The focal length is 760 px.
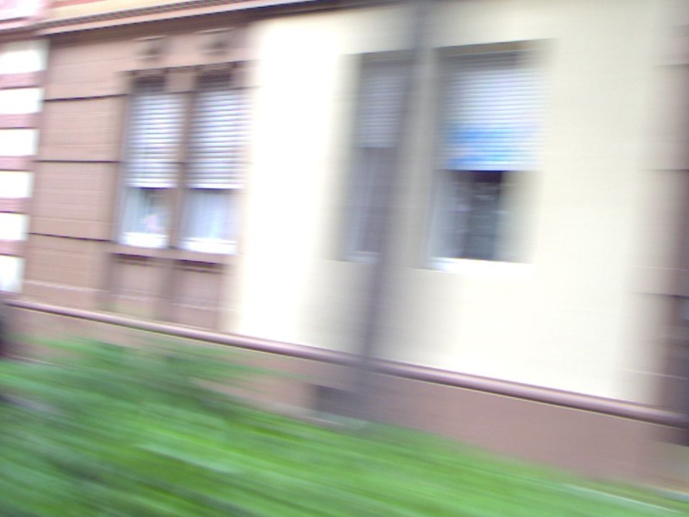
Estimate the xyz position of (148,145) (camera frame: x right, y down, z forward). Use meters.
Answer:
(-2.32, -1.28, 9.18)

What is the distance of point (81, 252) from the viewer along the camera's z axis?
9327 millimetres

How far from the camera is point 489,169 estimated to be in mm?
6683

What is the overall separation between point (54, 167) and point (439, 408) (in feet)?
19.9

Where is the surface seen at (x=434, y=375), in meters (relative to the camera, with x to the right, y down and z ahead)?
(0.78, 0.98, 6.51)

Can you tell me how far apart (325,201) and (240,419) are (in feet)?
7.18

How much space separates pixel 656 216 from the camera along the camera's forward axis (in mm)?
5721

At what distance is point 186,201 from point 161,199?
689 mm

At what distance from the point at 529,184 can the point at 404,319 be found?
3871 mm

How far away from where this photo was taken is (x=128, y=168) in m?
9.28

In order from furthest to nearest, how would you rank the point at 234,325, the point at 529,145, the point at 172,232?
the point at 172,232, the point at 234,325, the point at 529,145

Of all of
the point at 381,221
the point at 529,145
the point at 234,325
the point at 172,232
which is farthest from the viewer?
the point at 172,232

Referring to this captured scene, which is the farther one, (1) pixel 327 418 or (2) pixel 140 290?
(2) pixel 140 290

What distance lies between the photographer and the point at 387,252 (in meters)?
2.70

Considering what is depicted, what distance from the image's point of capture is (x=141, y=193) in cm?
937

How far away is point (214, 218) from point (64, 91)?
113 inches

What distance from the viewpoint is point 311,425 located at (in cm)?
709

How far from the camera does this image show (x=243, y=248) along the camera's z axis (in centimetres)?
793

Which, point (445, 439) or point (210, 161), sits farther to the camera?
point (210, 161)

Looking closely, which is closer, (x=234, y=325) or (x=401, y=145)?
(x=401, y=145)

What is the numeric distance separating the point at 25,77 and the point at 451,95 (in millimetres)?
8738

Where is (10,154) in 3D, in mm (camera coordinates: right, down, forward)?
(-4329, -1284, 10150)

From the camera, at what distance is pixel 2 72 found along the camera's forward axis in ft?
34.2
